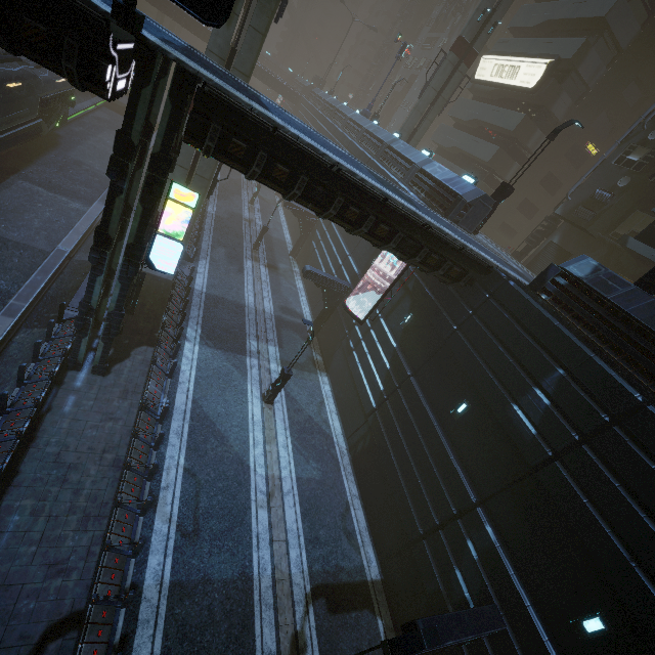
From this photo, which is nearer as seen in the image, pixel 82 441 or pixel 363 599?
pixel 82 441

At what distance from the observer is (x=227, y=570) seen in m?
11.2

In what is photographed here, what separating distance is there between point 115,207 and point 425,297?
1328 centimetres

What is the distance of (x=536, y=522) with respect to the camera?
394 inches

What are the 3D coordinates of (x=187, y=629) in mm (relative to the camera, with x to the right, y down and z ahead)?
(-4116, 8910, 9648)

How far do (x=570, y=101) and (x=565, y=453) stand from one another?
34.1 m

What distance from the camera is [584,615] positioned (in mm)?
8523

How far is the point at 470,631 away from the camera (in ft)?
29.3

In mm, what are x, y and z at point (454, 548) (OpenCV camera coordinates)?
(4529, 7839, 11641)

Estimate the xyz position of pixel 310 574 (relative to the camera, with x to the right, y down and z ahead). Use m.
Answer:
(-0.65, 9.49, 12.57)

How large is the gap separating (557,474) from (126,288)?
15137 mm

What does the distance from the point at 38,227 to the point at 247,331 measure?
13.6 meters

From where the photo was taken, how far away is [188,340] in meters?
17.9

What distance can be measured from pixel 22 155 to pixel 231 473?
27884 mm

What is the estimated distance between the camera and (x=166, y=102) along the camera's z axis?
839 centimetres

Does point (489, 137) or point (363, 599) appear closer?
point (363, 599)

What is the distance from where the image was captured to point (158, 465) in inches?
446

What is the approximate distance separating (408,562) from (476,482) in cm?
461

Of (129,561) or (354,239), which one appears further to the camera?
(354,239)

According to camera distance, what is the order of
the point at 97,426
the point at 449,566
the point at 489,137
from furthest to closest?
the point at 489,137, the point at 97,426, the point at 449,566

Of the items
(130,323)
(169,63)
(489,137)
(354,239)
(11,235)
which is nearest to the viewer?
(169,63)

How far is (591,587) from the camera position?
28.2ft

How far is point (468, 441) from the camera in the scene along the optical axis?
41.3 feet
